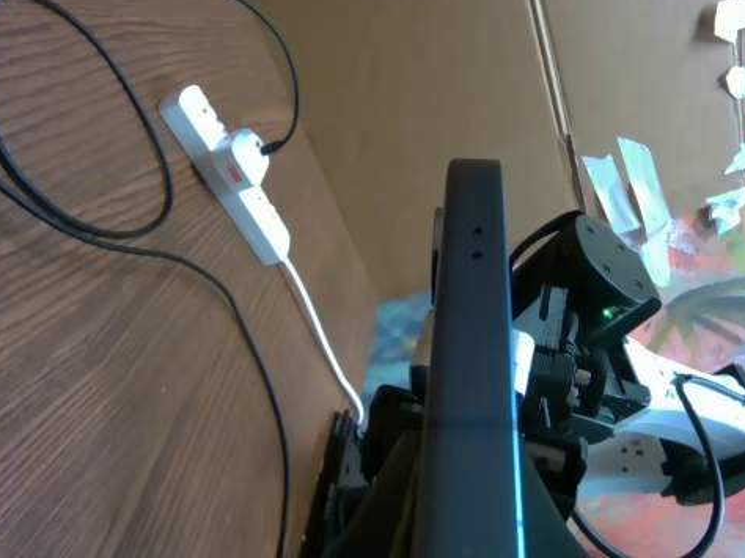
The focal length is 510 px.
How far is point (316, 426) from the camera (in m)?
0.61
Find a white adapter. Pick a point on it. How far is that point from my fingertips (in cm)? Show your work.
Where the fingertips would meet: at (433, 457), depth ≈ 9.5 cm
White adapter: at (228, 159), depth ≈ 50.3 cm
Forward = object depth - fingertip depth = 50.3 - 9.5 = 40.8 cm
Right of the fingertips ≈ -20.7 cm
Down from the fingertips ≈ -15.0 cm
Total distance = √(forward² + right² + down²) = √(40.8² + (-20.7)² + (-15.0)²) = 48.1 cm
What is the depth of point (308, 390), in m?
0.62
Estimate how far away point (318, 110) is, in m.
0.89
